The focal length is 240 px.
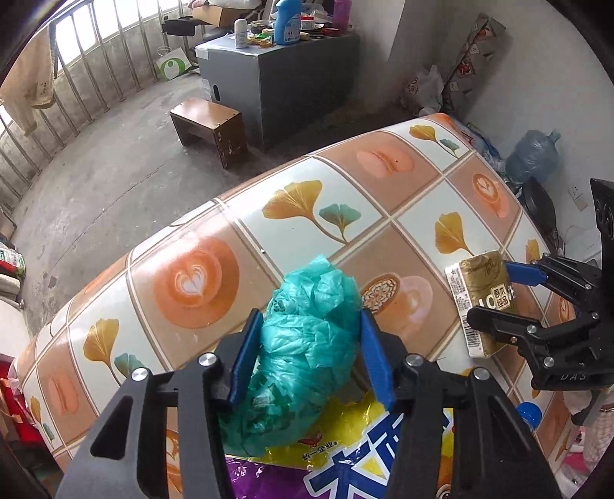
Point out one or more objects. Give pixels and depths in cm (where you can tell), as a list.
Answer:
- crumpled green plastic bag (307, 338): 9.8 cm
- blue cap (530, 413)

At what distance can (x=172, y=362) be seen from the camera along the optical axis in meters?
0.128

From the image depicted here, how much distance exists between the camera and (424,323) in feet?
0.493

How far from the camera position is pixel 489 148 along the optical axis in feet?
2.895

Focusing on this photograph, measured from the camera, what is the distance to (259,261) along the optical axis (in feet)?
0.521

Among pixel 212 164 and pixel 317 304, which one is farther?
pixel 212 164

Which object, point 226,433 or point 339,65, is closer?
point 226,433

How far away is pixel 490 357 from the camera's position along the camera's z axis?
14.1cm

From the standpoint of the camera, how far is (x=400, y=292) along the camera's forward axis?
158 mm

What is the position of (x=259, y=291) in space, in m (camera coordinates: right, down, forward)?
(-0.031, 0.022, 0.151)

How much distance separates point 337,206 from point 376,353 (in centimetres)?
12.2

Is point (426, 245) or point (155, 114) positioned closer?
point (426, 245)

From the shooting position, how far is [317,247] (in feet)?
0.544

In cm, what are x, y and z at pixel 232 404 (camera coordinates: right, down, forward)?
(-2.4, 4.6, 6.2)

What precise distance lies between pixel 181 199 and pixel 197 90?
84.5 cm

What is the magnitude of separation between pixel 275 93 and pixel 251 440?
2.626ft

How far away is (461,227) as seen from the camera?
0.183 m
